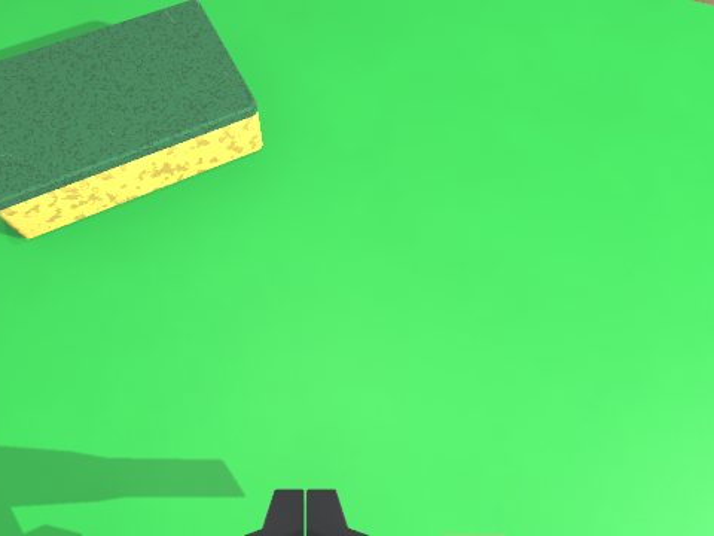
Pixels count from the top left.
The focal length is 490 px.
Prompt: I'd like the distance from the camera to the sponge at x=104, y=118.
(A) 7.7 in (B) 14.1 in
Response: A

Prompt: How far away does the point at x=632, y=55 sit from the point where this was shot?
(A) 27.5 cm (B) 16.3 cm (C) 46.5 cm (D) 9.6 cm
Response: A

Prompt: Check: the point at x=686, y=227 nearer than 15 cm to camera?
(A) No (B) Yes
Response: A

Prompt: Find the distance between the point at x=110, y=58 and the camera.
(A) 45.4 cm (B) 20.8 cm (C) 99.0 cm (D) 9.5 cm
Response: B

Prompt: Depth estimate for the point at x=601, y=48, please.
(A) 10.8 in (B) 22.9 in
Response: A

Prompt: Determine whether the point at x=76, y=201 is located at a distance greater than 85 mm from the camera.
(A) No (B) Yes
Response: B

